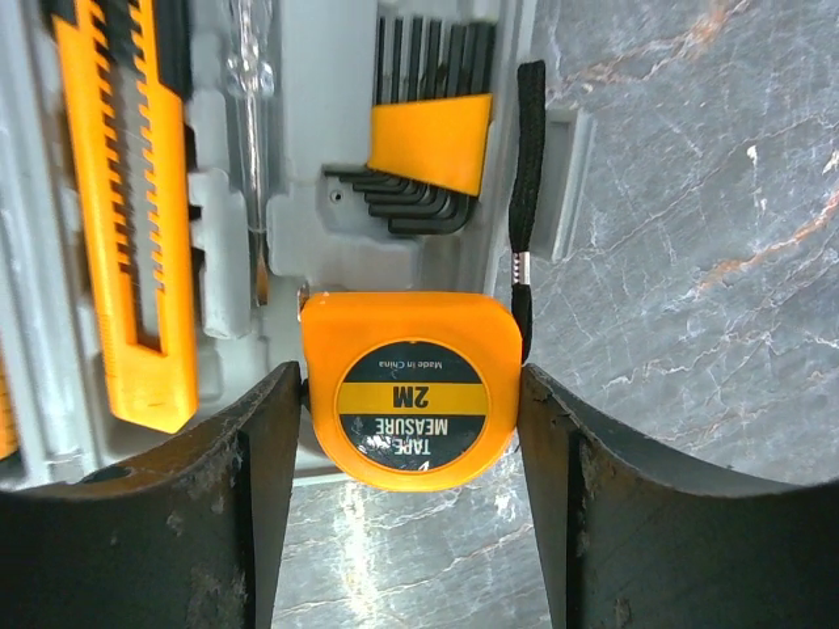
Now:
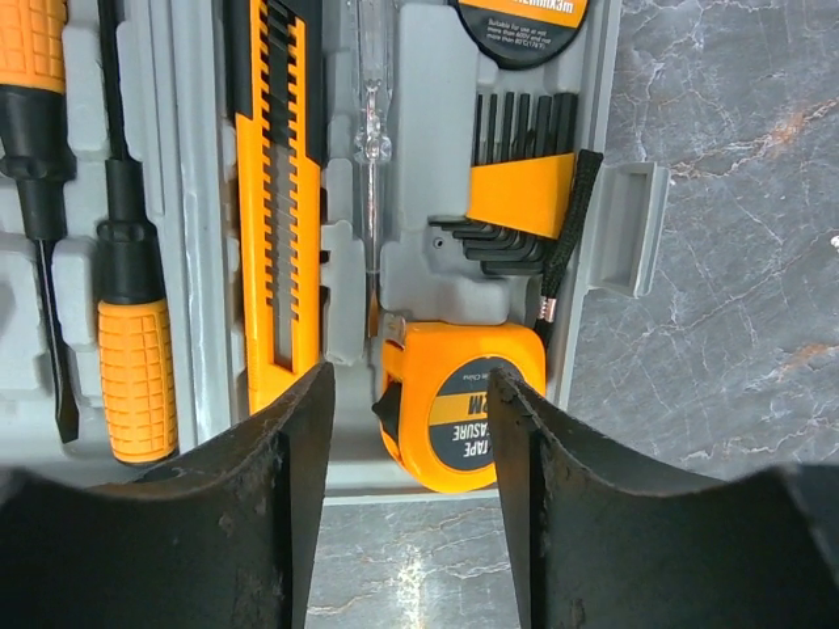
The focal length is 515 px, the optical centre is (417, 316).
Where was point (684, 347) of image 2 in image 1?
[605, 272]
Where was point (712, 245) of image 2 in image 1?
[631, 159]
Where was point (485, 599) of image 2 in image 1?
[413, 545]
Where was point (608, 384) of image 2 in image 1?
hidden
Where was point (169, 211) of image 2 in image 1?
out of view
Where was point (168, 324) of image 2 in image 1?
out of view
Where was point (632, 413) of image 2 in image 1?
[553, 344]
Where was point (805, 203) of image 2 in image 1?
[724, 111]
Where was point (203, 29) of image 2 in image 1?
out of view
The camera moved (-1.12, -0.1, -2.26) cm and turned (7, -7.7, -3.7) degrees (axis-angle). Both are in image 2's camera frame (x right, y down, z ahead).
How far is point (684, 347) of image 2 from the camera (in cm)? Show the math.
Same point in image 1: (605, 272)
Lens distortion: small
Corrected for the turn = (605, 272) rotated by (-7, 7.7, 3.7) degrees = (688, 350)
Parallax in x = 688 - 684 = 4 px, too small to triangulate
Depth: about 21.7 cm
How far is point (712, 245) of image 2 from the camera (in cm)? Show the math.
Same point in image 1: (631, 159)
Lens distortion: small
Corrected for the turn = (631, 159) rotated by (-7, 7.7, 3.7) degrees = (718, 234)
Parallax in y = 234 - 245 = -11 px
Pixels from centre = 234 - 316 = -82 px
Depth = (focal length * move down - pixels from centre * move ahead) / parallax = (515 * (-0.1) - (-82) * (-2.26)) / (-11) = (-51.5 - 185.32) / (-11) = -236.82 / (-11) = 21.5 cm
